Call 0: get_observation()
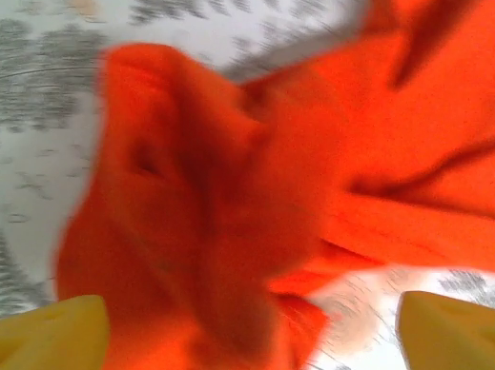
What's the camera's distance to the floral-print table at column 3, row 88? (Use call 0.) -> It's 19.4 cm away.
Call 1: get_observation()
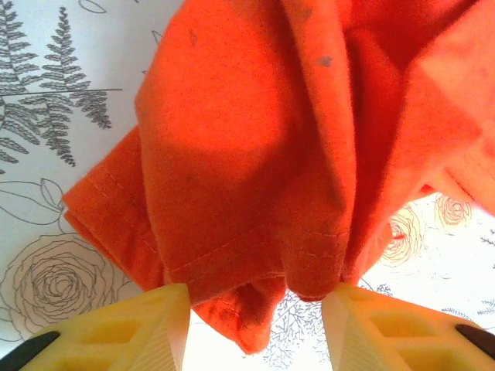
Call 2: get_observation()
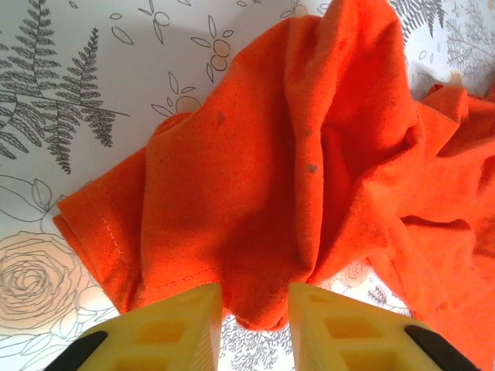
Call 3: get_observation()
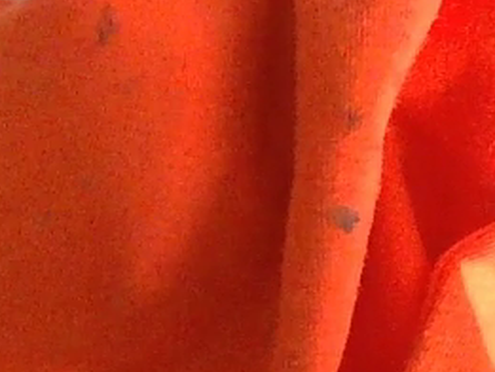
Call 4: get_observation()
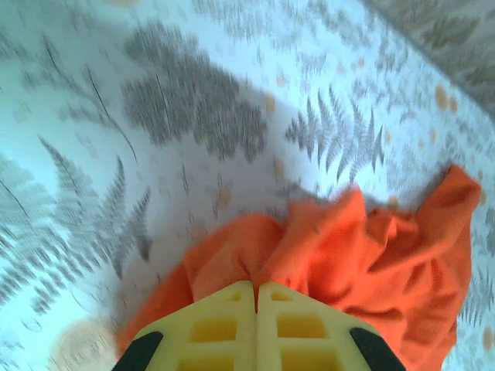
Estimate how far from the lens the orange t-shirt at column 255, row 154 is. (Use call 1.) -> 8.5 cm.
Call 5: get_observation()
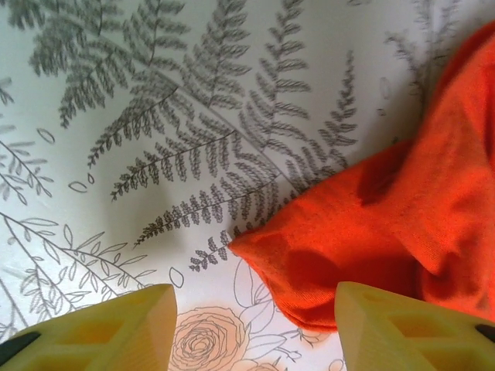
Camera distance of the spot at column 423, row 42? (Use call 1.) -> The camera is 8.7 cm from the spot at column 423, row 42.
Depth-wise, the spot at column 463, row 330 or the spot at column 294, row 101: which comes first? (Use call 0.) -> Should be the spot at column 463, row 330.
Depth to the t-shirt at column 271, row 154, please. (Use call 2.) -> Looks like 11.4 cm.
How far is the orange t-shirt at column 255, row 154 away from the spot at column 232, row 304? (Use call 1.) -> Approximately 6.1 cm.
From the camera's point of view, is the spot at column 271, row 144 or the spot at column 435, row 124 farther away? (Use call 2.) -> I'd go with the spot at column 435, row 124.
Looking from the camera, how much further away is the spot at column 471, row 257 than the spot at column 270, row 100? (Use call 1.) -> Just about 8.1 cm.
